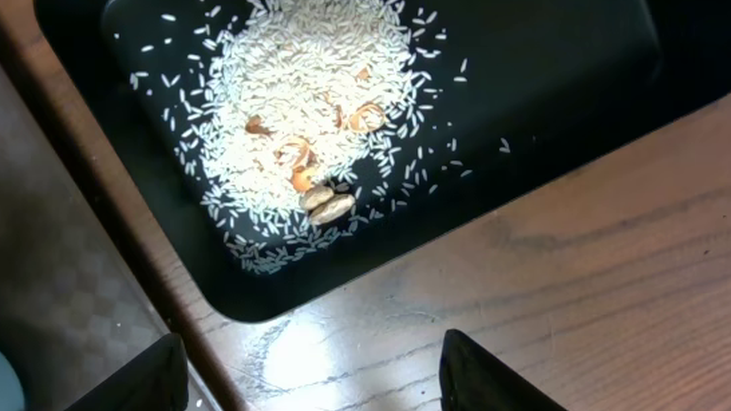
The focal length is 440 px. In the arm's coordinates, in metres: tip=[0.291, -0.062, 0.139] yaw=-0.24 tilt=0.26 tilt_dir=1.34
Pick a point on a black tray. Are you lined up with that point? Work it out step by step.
Black tray: at (584, 79)
Where the gripper would land: (307, 229)
Error right in the picture ≈ 0.143 m
Error up in the picture ≈ 0.081 m
Picture right, in the arm's axes = (cos(yaw), sin(yaw)) = (cos(-0.24), sin(-0.24)) = (0.971, -0.238)
Picture up, in the arm's axes = (-sin(yaw), cos(yaw)) = (0.238, 0.971)
Move = error right * picture right + error up * picture up = 0.143 * (0.971, -0.238) + 0.081 * (0.238, 0.971) = (0.158, 0.045) m
Target = tip + move = (0.291, -0.062) + (0.158, 0.045) = (0.449, -0.017) m
Distance to move = sqrt(0.158^2 + 0.045^2) = 0.164 m
Lined up (within 0.02 m)? 0.164 >= 0.02, so no
